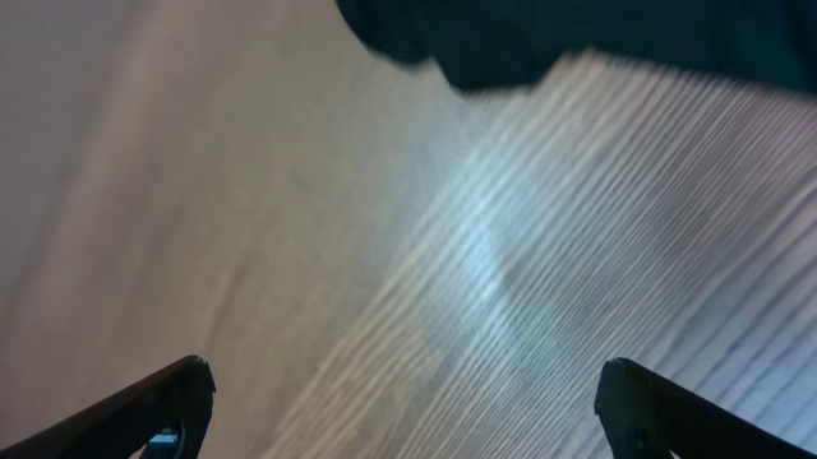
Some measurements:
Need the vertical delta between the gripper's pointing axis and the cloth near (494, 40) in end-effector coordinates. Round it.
0.07 meters up
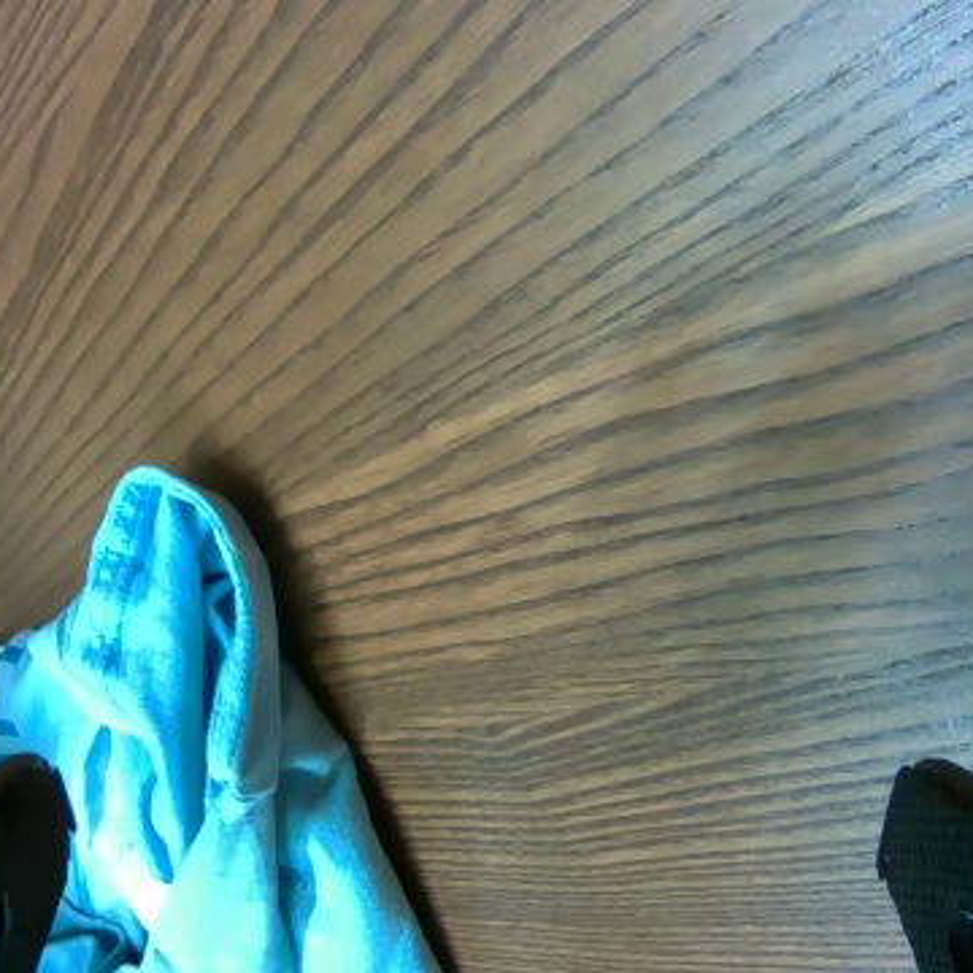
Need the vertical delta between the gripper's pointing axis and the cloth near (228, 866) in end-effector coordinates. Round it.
0.12 meters down
